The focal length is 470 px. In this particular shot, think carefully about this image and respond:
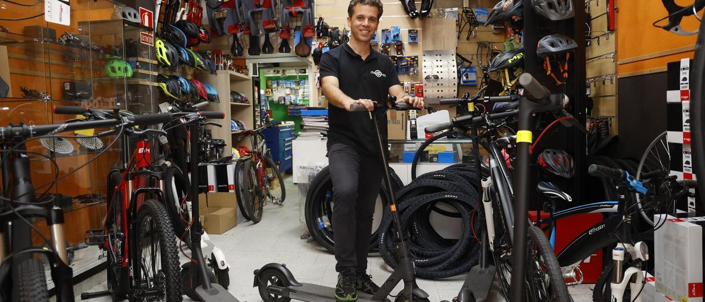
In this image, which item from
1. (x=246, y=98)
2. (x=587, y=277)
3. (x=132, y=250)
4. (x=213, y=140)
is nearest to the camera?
(x=132, y=250)

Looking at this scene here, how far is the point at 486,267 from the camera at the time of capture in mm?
2569

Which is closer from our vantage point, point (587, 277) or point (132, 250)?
point (132, 250)

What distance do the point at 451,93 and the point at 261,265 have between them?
11.0 feet

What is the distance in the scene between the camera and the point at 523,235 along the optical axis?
4.40 ft

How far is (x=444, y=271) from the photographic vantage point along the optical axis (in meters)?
3.20

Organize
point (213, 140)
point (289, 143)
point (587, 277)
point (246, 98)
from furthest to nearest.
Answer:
point (289, 143), point (246, 98), point (213, 140), point (587, 277)

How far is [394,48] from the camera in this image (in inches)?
245

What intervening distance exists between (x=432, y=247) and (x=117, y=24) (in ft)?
10.3

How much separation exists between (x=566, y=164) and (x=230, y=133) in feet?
14.4

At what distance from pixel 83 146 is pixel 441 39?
4.41m

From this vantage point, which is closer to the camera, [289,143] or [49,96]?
[49,96]

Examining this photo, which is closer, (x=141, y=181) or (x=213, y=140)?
(x=141, y=181)

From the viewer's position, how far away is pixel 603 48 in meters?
4.68

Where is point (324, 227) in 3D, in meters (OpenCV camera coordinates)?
(-0.24, 0.66, 4.05)

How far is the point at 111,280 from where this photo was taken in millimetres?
2758

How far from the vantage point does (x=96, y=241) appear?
9.07 feet

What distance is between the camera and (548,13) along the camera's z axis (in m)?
3.07

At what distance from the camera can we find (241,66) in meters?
7.62

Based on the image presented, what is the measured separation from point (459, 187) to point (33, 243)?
270 cm

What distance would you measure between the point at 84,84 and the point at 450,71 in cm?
398

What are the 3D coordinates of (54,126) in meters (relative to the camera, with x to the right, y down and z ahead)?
(-0.84, -0.07, 1.33)

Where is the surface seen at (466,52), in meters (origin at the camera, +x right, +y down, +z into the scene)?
(1.92, -1.66, 7.90)
